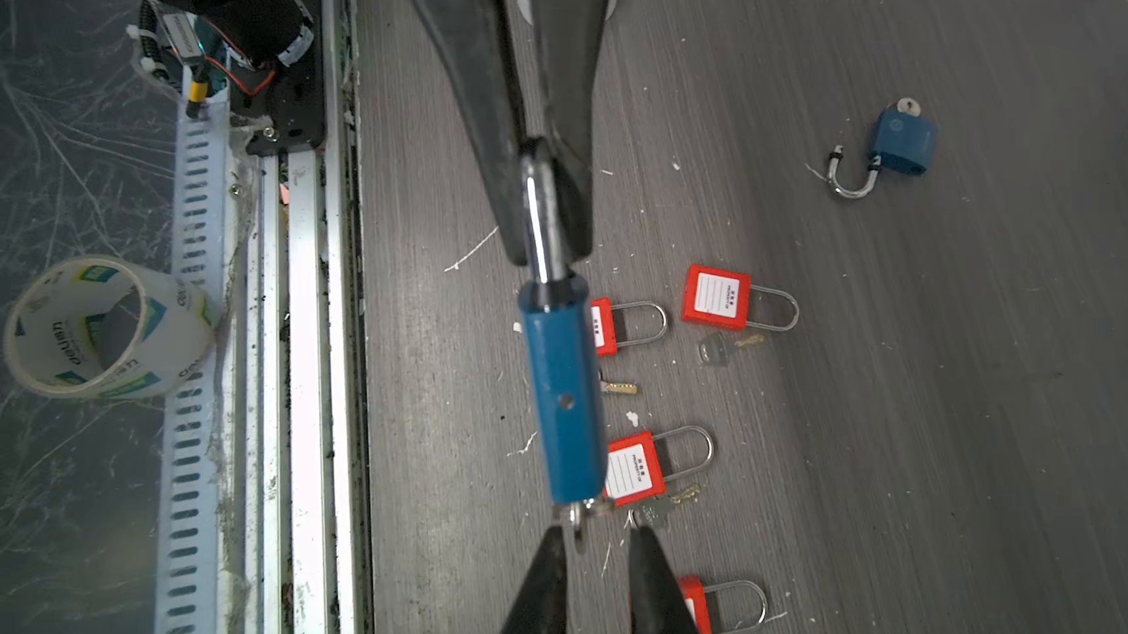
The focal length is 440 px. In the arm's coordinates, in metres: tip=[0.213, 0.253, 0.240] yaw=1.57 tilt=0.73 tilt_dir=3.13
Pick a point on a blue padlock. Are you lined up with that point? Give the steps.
Blue padlock: at (563, 395)
Going straight down, the gripper lands at: (595, 459)
Error right in the picture ≈ -0.006 m
Error up in the picture ≈ 0.028 m
Picture right, in the arm's axes = (cos(yaw), sin(yaw)) = (cos(1.57), sin(1.57)) = (0.001, 1.000)
Picture up, in the arm's axes = (-sin(yaw), cos(yaw)) = (-1.000, 0.001)
Move = error right × picture right + error up × picture up = -0.006 × (0.001, 1.000) + 0.028 × (-1.000, 0.001) = (-0.028, -0.006) m
New position = tip + move = (0.213, 0.253) + (-0.028, -0.006) = (0.185, 0.247) m
Length of the move = √((-0.028)² + (-0.006)²) = 0.029 m
Lined up (within 0.02 m)? 0.029 ≥ 0.02, so no
